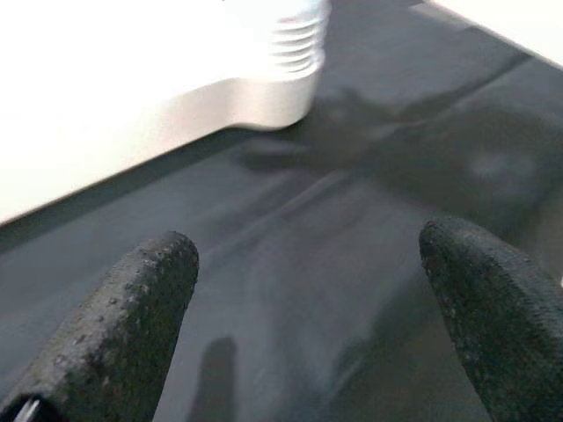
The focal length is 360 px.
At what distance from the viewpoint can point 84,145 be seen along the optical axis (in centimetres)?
16.8

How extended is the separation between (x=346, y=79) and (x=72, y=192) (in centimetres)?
21.0

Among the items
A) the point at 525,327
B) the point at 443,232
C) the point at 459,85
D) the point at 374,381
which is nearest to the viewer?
the point at 525,327

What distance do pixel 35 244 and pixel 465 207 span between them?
9.42 inches

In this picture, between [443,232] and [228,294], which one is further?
[228,294]

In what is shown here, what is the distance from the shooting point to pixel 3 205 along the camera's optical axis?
0.525 feet

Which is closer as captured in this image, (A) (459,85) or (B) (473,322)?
(B) (473,322)

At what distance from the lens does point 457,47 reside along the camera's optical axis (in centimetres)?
34.1

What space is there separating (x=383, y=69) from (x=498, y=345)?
27.5 centimetres

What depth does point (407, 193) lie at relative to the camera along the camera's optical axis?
0.739 feet

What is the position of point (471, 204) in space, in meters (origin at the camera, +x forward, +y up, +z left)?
(0.228, 0.006, -0.119)

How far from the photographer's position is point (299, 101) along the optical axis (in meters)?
0.221

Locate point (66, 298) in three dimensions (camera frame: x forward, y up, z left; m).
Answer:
(0.154, -0.036, 0.095)

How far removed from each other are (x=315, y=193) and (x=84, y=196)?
4.94 inches

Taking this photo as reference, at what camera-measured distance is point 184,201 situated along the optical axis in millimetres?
196

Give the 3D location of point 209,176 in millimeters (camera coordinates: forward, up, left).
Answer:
(209, 22, 44)

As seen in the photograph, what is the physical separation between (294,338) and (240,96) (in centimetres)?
13.3

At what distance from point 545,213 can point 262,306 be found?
0.648 ft

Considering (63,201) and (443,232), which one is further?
(63,201)

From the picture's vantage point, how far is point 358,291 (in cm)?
18.2

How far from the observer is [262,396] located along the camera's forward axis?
0.146 meters

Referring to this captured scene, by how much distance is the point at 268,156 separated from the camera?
0.226 meters

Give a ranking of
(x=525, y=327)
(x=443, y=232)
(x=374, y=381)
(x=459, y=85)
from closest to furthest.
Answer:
1. (x=525, y=327)
2. (x=443, y=232)
3. (x=374, y=381)
4. (x=459, y=85)
